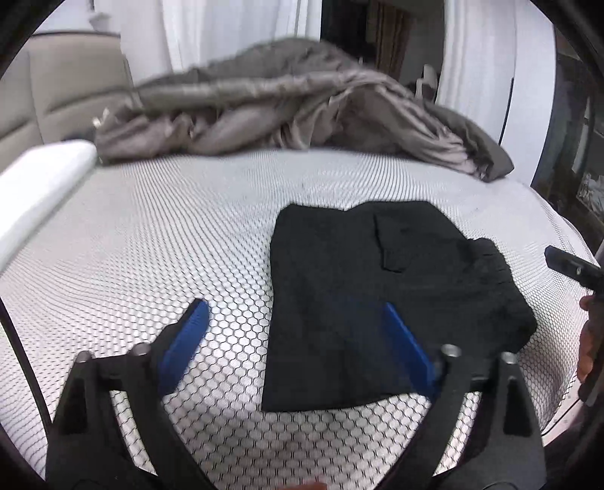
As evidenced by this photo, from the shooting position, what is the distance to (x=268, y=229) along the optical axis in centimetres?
41.0

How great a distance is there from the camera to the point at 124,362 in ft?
0.175

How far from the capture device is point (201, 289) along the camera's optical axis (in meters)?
0.286

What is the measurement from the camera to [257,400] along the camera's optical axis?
186 mm

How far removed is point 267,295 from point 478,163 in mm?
1078

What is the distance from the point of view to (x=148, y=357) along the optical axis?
0.190ft

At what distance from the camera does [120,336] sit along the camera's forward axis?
209 millimetres

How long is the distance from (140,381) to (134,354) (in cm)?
1.4

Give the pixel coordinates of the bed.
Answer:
(150, 234)

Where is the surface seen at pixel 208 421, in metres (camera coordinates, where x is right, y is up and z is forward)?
(-0.084, -0.169, 0.158)

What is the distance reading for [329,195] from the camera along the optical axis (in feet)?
1.736

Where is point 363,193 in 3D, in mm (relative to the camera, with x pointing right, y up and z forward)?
(171, 130, 564)

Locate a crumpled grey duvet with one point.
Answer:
(302, 113)

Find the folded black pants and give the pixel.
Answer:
(377,294)

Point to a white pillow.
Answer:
(41,181)

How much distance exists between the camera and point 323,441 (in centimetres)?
15.5
